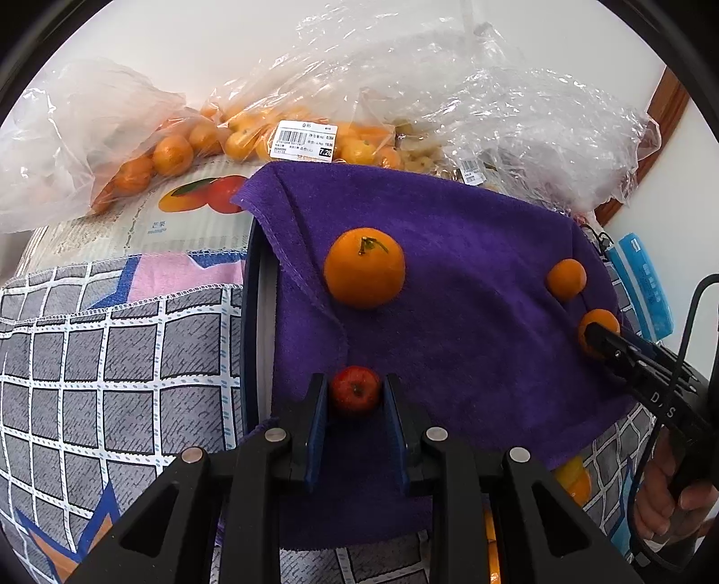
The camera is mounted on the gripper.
How far away from the viewer does pixel (461, 165) sit? A rough figure will do.
215 mm

Which is further off, the purple towel @ (449, 279) or the small red fruit @ (354, 390)?
the purple towel

Please determine whether pixel (363, 198) is closer to the camera than the stem @ (363, 245). (yes/no)
no

Could you estimate how much farther pixel (140, 225) is from the camera than pixel (320, 374)? A rough figure will do.
40 mm

I need the actual distance from the stem @ (363, 245) to pixel (517, 382), not the on-screen one. A rough figure will do.
129 mm

